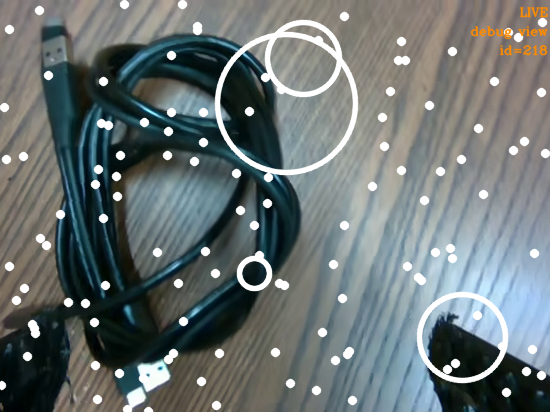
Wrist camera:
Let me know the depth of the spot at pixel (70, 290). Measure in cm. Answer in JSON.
{"answer_cm": 15.4}
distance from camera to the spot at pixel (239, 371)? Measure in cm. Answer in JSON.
{"answer_cm": 17.2}
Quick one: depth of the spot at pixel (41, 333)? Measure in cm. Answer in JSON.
{"answer_cm": 8.0}
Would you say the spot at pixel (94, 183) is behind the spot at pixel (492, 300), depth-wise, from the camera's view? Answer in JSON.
{"answer": false}
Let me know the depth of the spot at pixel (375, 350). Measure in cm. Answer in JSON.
{"answer_cm": 17.6}
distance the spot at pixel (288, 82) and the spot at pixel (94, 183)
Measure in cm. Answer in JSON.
{"answer_cm": 9.9}
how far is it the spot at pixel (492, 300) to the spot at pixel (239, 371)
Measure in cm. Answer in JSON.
{"answer_cm": 12.3}
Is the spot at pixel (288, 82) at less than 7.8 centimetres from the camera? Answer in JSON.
{"answer": false}
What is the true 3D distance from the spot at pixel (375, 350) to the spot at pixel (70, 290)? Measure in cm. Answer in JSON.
{"answer_cm": 13.9}
